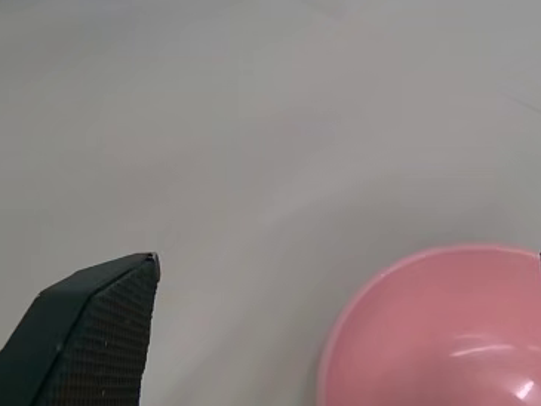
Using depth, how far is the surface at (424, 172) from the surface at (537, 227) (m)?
The actual distance between the surface at (424, 172) and the surface at (537, 227) is close to 0.064 m.
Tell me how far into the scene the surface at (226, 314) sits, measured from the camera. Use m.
From the lens, the surface at (226, 314) is about 0.240 m away.
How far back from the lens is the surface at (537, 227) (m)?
The range from the camera to the surface at (537, 227) is 0.293 m.
